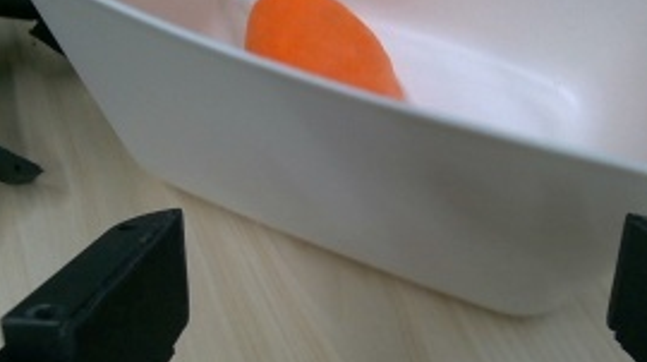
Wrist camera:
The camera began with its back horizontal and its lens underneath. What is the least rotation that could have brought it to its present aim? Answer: 31°.
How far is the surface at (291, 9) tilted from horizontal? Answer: 11°.
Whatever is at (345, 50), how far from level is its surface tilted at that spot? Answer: 13°.
